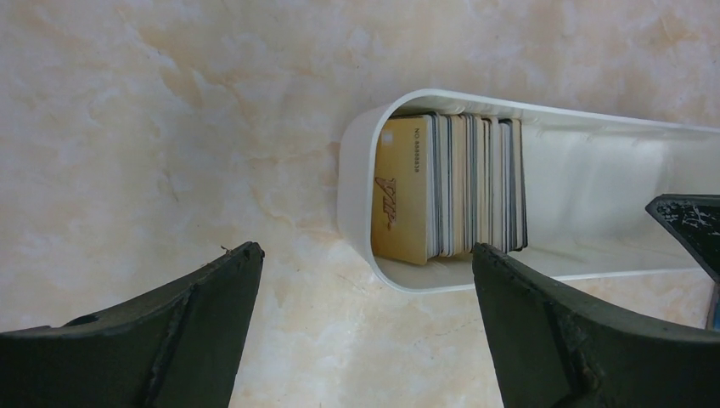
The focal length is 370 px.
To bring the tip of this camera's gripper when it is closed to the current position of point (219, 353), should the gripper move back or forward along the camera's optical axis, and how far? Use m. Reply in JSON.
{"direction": "back", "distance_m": 0.042}

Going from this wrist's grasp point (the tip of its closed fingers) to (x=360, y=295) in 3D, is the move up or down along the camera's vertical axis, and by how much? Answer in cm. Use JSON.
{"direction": "down", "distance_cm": 4.7}

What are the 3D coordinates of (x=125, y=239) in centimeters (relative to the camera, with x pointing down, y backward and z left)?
(2.1, -21.4, 14.2)

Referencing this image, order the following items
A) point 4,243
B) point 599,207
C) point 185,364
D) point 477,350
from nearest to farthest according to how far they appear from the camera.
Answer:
point 185,364 < point 4,243 < point 477,350 < point 599,207

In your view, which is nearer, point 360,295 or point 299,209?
point 299,209

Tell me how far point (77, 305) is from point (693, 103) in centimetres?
52.4

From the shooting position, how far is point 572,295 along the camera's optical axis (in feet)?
0.30

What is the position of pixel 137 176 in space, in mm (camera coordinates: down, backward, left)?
(-16, -211, 133)

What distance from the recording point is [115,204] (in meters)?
0.21

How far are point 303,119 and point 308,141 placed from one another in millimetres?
14

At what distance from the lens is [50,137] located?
19.6 cm

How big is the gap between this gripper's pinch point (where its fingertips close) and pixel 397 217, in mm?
79

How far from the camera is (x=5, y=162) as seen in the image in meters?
0.19

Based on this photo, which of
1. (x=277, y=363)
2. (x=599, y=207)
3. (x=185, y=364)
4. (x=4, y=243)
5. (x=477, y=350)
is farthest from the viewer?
(x=599, y=207)

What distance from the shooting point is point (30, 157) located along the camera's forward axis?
0.19 m

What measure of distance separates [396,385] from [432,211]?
15.5cm

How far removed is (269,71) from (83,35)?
0.10m

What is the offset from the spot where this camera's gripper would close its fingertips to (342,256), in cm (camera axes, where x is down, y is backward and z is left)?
(1.7, -10.8, 1.6)

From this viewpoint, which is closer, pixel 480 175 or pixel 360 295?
pixel 480 175

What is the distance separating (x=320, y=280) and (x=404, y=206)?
0.08 m

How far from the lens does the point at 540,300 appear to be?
91 mm

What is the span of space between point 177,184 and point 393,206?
0.428 feet

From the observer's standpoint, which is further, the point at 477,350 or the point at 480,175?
the point at 477,350

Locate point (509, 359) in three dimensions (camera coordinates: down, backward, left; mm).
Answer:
(47, -111, -43)

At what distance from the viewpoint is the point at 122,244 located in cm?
21.3

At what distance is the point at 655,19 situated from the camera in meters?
0.32

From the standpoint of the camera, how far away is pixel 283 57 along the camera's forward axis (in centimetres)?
22.7
